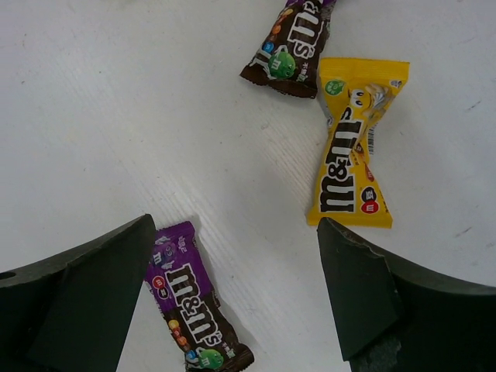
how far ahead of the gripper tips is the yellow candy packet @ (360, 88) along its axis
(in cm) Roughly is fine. 11 cm
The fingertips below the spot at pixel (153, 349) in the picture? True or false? False
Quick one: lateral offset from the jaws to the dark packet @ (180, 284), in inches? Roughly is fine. Left: 2 in
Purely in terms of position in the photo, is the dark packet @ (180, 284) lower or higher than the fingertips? Lower
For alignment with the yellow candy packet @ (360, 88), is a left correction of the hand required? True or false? False
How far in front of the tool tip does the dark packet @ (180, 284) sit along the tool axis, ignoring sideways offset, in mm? 14 mm
